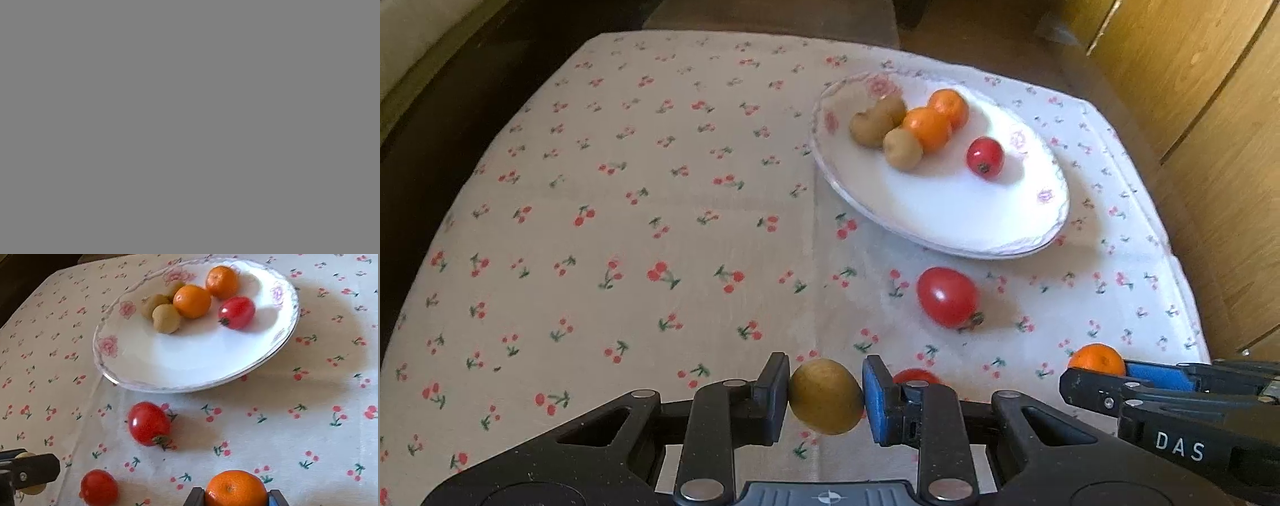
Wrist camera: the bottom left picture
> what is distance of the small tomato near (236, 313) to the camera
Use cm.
25.0 cm.
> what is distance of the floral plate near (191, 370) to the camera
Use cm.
25.0 cm.
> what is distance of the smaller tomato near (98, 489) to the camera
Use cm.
19.0 cm.
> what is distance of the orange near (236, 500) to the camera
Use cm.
13.5 cm.
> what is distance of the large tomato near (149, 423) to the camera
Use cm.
20.9 cm.
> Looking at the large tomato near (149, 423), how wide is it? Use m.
0.032 m.
